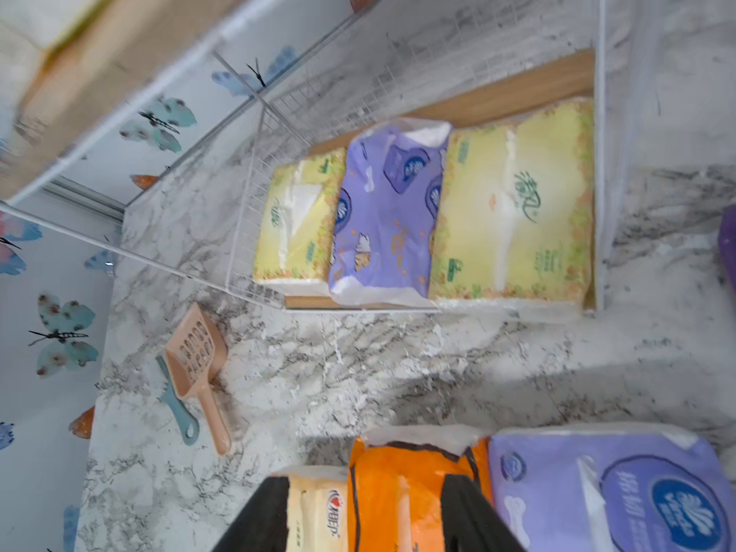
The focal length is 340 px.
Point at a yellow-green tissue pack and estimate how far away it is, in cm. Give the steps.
Pixel: (514, 226)
Endpoints: (509, 307), (521, 118)
Apparent size = √((521 − 509)² + (307 − 118)²) = 189 px
Actual size ≈ 11.6 cm
Distance = focal length × actual size / apparent size = 340 × 11.6 / 189 = 20.9 cm
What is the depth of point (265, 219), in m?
0.345
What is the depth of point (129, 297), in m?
0.622
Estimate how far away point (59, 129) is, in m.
0.139
